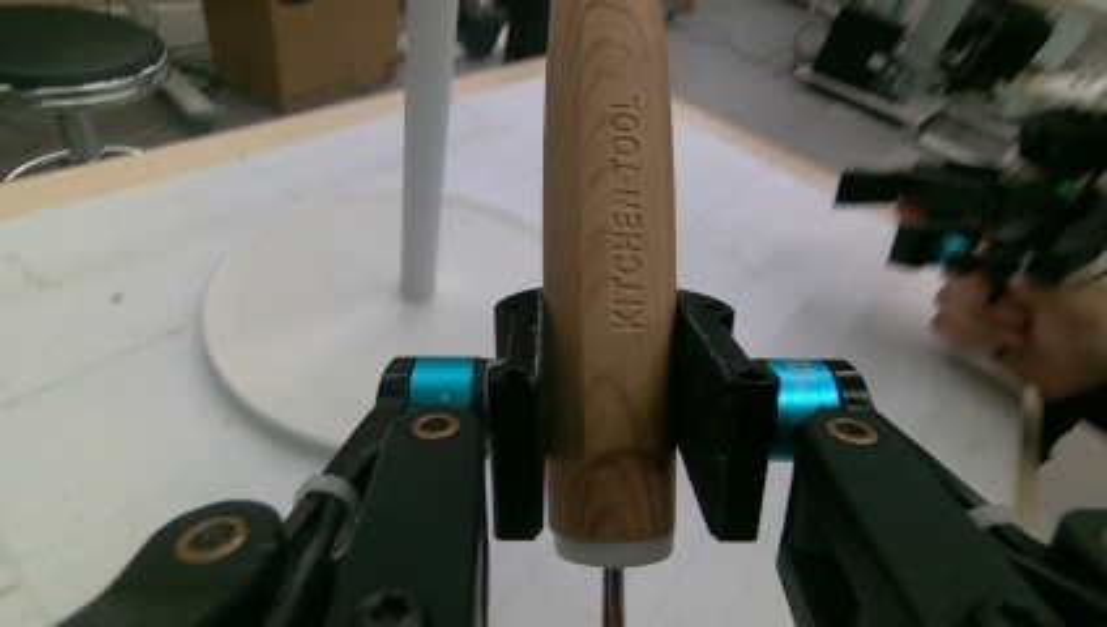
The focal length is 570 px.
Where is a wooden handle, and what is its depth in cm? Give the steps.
Position in the image: (609, 231)
Opposite edges: (544, 283), (674, 283)
Apparent size = 674 - 544 = 130 px
Physical size ≈ 1.9 cm
Depth = focal length · physical size / apparent size = 570 · 1.9 / 130 = 8.3 cm
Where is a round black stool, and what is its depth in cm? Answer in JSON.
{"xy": [82, 58], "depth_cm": 87.0}
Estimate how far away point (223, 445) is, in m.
0.239
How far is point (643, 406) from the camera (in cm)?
8.1
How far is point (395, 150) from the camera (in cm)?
44.4
